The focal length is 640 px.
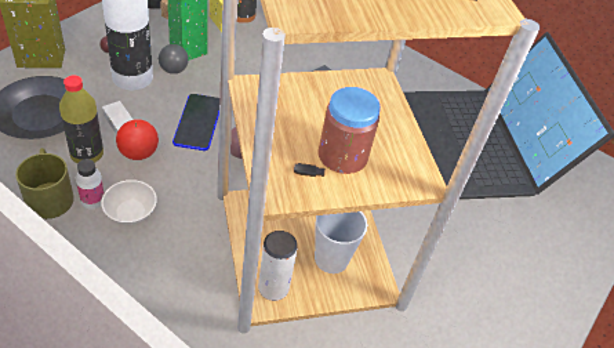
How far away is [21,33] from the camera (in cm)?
131.2

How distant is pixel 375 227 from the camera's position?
3.931ft

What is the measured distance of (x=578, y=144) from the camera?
1252 mm

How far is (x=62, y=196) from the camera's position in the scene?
111.7cm

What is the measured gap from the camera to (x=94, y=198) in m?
1.140

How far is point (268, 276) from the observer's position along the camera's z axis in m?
1.017

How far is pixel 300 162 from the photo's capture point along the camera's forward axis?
0.891 metres

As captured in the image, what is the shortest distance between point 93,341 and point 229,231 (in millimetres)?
523

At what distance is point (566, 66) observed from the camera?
1.325 metres

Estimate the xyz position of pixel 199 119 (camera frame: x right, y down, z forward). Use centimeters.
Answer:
(-22.7, -11.5, 133.2)

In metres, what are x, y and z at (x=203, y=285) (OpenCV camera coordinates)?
(-0.177, 0.189, 1.087)

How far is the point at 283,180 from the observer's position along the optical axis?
86.6 cm

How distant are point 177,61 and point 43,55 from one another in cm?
28.8

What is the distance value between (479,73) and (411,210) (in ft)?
5.744

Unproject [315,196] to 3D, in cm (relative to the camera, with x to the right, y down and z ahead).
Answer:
(1.1, 3.0, 85.4)
